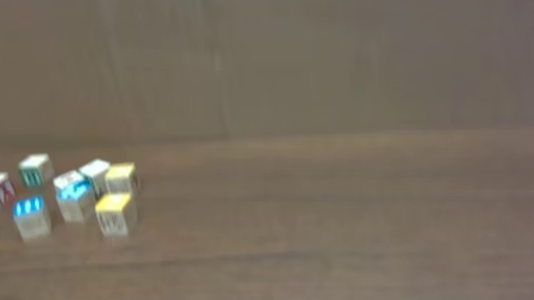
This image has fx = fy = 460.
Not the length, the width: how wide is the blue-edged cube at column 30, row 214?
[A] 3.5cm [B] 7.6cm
[A] 3.5cm
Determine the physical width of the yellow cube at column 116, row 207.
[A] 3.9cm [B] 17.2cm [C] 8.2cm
[A] 3.9cm
